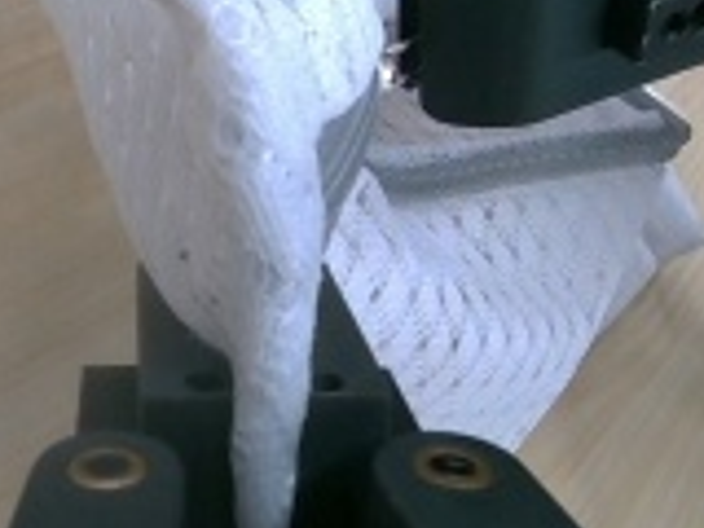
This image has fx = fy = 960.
Compute the depth of the spot at pixel column 261, row 235 in camera coordinates. Give it in mm.
83
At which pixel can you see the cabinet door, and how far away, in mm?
Not in view.
Give the depth of the fabric at column 235, row 169 relative to the camera. Give it in mm.
82
